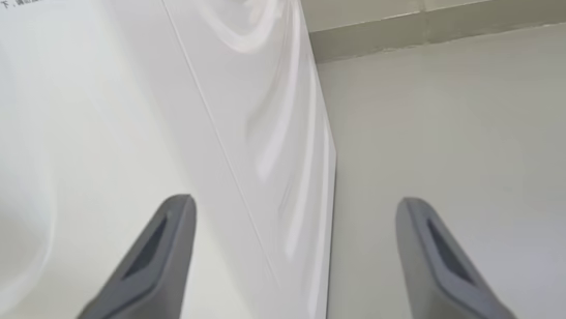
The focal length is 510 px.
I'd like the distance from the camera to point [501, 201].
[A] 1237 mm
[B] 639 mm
B
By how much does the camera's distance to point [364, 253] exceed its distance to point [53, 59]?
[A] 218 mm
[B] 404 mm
B
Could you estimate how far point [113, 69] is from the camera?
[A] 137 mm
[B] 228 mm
B
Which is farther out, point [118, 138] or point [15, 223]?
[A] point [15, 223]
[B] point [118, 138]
A
